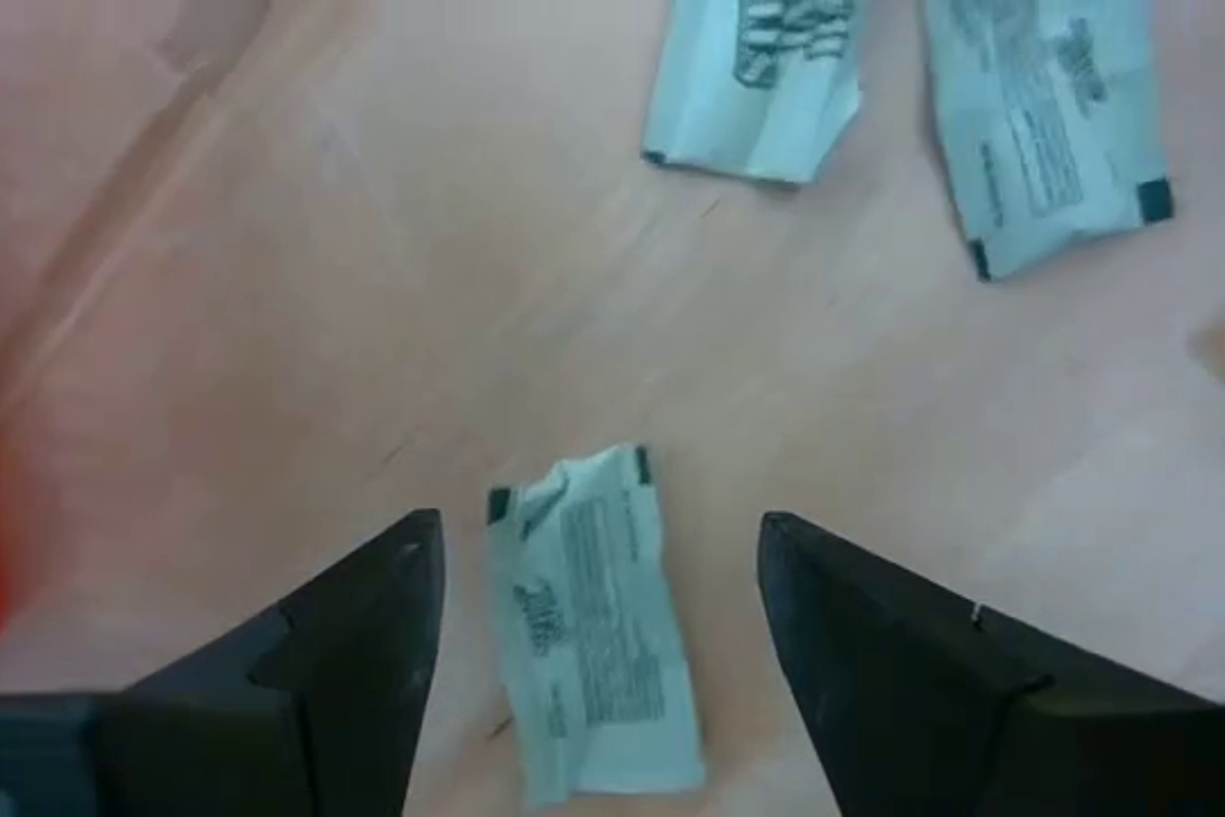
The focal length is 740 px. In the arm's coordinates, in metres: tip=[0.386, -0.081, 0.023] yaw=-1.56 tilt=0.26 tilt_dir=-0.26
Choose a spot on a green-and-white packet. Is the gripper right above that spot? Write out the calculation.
Green-and-white packet: at (593, 659)
Going straight down, the gripper lands at: (595, 526)
Offset right in the picture ≈ 0.000 m
Offset up in the picture ≈ -0.024 m
Picture right, in the arm's axes = (cos(yaw), sin(yaw)) = (cos(-1.56), sin(-1.56)) = (0.011, -1.000)
Picture up, in the arm's axes = (-sin(yaw), cos(yaw)) = (1.000, 0.011)
Move = offset right × picture right + offset up × picture up = 0.000 × (0.011, -1.000) + (-0.024) × (1.000, 0.011) = (-0.024, 0.000) m
New position = tip + move = (0.386, -0.081) + (-0.024, 0.000) = (0.362, -0.081) m
Distance to move = √((-0.024)² + 0.000²) = 0.024 m
Lined up (within 0.02 m)? 0.024 ≥ 0.02, so no
